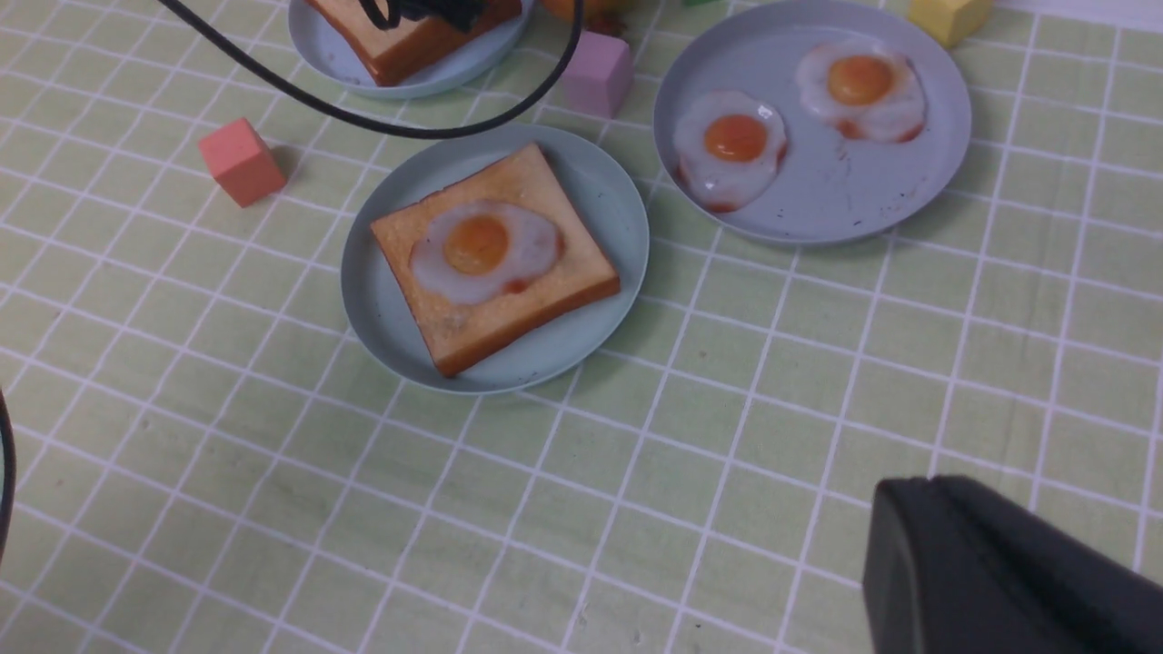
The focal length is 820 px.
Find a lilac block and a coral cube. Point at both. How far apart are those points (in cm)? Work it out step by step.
Lilac block: pixel (600, 71), depth ≈ 51.5 cm
Coral cube: pixel (248, 175), depth ≈ 53.4 cm
Difference across the image ≈ 23.5 cm
Depth difference = 53.4 - 51.5 = 1.9 cm
Straight-line distance = sqrt(difference across the image^2 + depth difference^2) = sqrt(23.5^2 + 1.9^2) = 23.6 cm
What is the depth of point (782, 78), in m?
0.532
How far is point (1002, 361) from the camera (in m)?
0.434
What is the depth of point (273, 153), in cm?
57.0
